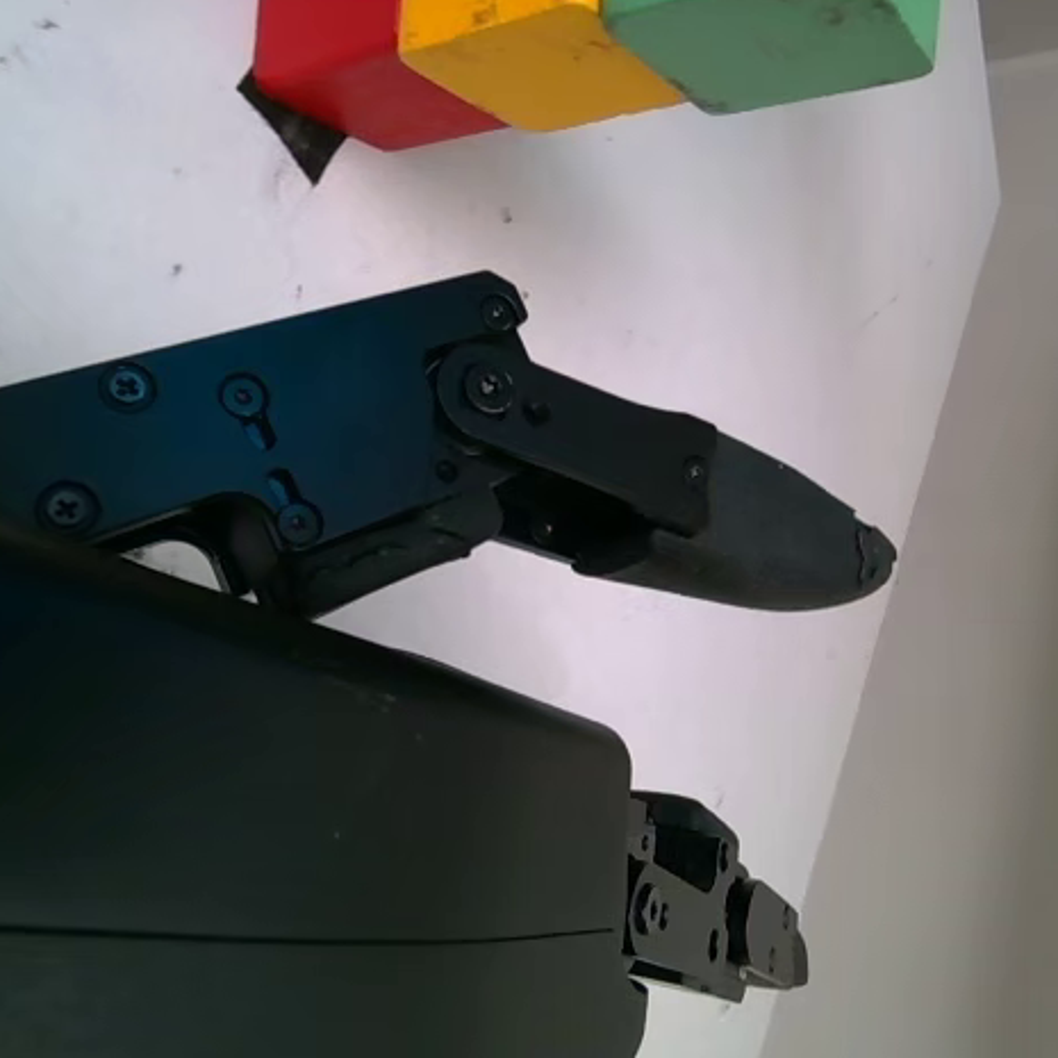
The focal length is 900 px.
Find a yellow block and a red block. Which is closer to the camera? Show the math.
Yellow block: at (513, 39), depth ≈ 17.1 cm
Red block: at (331, 62), depth ≈ 19.9 cm
Depths: 17.1 < 19.9
Closer: yellow block
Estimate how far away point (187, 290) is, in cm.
20.5
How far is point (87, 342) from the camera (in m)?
0.187
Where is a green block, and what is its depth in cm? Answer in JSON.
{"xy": [745, 35], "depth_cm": 16.2}
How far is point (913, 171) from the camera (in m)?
0.673
